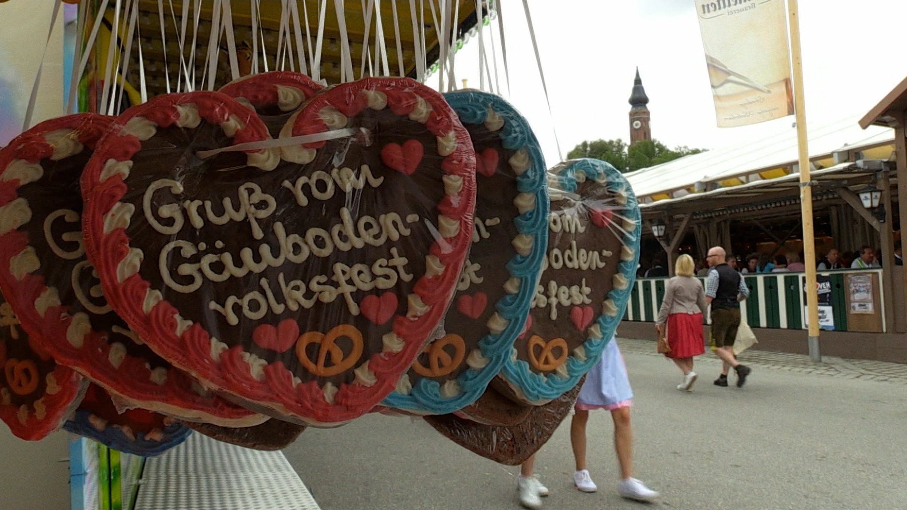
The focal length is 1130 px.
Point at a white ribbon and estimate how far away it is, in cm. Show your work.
Position in the image: (280, 142)
Opposite edges: (195, 153), (360, 128)
Size in the image = √((360 - 195)² + (153 - 128)²) = 167 px
Real size ≈ 12.2 cm
Distance = focal length × real size / size in the image = 1130 × 12.2 / 167 = 82.6 cm
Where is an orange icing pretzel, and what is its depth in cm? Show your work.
Position in the image: (330, 350)
Opposite edges: (296, 357), (363, 342)
Size in the image = √((363 - 296)² + (357 - 342)²) = 69 px
Real size ≈ 5.0 cm
Distance = focal length × real size / size in the image = 1130 × 5.0 / 69 = 81.9 cm
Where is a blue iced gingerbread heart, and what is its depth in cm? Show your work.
Position in the image: (486, 262)
Opposite edges: (451, 411), (519, 115)
Size in the image = √((519 - 451)² + (411 - 115)²) = 304 px
Real size ≈ 24.6 cm
Distance = focal length × real size / size in the image = 1130 × 24.6 / 304 = 91.4 cm
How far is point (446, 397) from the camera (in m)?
0.911
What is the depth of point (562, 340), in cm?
101.3
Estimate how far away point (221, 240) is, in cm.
81.0
